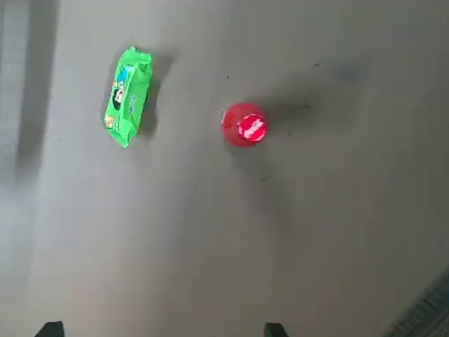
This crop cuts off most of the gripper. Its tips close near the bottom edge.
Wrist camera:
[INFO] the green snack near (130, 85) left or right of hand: left
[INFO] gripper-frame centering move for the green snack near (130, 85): 6 cm to the left; 18 cm up
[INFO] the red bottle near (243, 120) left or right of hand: right
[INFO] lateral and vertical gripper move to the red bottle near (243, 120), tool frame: 6 cm to the right; 12 cm up
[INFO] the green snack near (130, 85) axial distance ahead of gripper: 31 cm
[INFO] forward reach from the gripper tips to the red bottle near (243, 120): 18 cm
